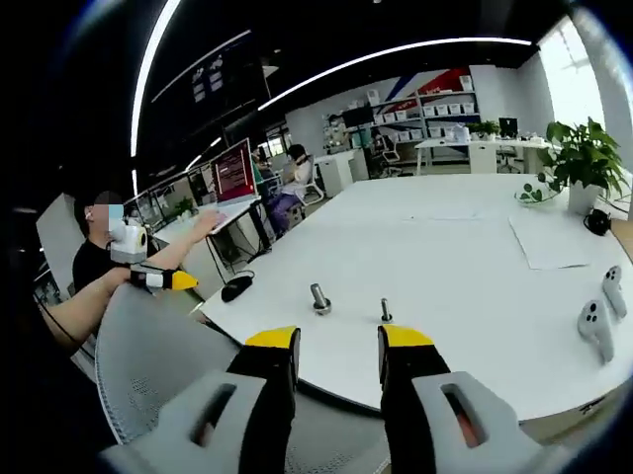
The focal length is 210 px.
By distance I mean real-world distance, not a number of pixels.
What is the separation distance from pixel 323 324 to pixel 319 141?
5.944 m

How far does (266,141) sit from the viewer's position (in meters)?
5.163

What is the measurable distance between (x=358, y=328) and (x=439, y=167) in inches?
198.14

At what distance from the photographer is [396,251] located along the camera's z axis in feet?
1.760

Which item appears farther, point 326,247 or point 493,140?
point 493,140

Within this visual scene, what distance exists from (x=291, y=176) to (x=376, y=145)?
9.217ft

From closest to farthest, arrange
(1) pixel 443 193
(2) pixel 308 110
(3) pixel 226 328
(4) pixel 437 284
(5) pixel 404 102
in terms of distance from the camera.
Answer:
(4) pixel 437 284 < (3) pixel 226 328 < (1) pixel 443 193 < (5) pixel 404 102 < (2) pixel 308 110

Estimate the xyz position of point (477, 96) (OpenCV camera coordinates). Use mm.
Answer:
(3499, -3333, 3188)

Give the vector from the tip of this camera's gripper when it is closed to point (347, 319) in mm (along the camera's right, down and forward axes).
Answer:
(22, 105, 249)

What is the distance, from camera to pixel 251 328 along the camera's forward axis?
1.365ft

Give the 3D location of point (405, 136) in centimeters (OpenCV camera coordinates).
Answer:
(198.8, -264.3, 487.4)

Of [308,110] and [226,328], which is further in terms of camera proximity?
[308,110]

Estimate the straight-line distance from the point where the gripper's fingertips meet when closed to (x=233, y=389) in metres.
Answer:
0.087

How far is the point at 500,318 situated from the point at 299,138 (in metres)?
6.422

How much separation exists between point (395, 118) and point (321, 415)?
592.8cm

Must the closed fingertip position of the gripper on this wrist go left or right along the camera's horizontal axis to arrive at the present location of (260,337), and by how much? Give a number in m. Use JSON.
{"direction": "left", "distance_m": 0.046}

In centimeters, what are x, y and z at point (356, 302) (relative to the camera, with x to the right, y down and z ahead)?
(5.4, 13.8, 41.2)

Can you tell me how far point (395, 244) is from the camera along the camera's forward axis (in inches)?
22.33

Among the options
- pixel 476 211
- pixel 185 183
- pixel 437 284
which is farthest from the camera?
pixel 185 183

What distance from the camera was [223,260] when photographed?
101.05 inches

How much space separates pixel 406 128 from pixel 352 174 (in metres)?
2.154

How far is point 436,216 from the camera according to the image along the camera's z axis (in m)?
0.641

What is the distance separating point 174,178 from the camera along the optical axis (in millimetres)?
3774

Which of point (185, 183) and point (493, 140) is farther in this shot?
point (185, 183)

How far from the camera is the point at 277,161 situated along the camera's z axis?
4958mm

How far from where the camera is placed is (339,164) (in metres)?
3.825

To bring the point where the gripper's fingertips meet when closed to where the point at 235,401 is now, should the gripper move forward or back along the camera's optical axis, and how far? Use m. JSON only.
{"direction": "back", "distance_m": 0.082}
